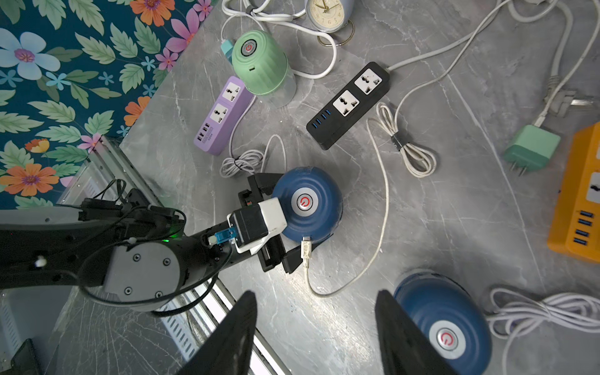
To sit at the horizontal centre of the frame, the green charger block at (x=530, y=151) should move left.
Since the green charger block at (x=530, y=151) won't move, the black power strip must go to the right in the image to meet it.
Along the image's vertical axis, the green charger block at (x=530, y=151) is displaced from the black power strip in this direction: down.
